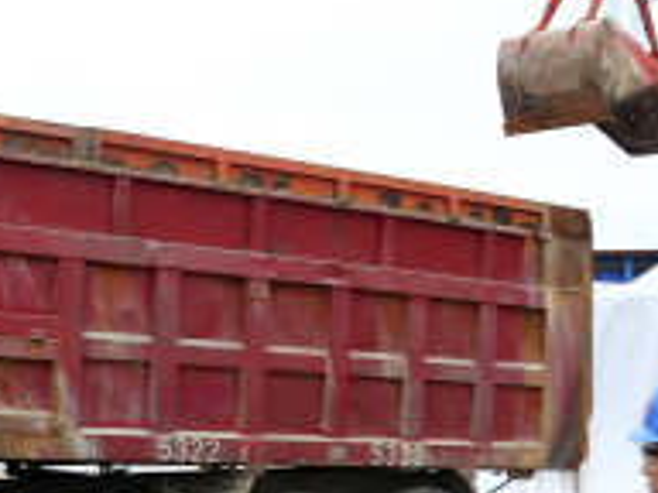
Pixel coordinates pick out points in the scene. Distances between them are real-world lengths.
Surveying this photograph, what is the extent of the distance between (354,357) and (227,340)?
111 centimetres

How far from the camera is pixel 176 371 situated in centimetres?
966

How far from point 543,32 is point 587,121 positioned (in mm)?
787

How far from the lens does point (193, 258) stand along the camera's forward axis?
9756 mm

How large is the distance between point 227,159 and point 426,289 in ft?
6.36

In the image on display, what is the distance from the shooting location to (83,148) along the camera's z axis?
9.40m

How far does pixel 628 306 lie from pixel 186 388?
34.1ft

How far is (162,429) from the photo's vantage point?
959 cm

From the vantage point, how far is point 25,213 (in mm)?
9153

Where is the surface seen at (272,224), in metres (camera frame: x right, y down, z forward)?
(-0.40, -0.15, 10.23)

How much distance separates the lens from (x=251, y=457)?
9978 mm

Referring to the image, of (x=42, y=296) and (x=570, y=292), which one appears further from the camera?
(x=570, y=292)

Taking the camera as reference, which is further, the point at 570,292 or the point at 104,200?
the point at 570,292

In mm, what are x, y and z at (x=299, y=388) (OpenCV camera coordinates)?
(-210, 1020, 10286)

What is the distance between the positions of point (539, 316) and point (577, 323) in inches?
18.6

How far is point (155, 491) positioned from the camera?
10.1 meters

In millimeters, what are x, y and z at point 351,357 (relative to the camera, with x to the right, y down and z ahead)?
(162, 819, 10555)

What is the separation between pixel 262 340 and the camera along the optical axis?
395 inches

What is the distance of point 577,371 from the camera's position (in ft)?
39.6

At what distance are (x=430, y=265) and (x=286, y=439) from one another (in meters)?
1.90
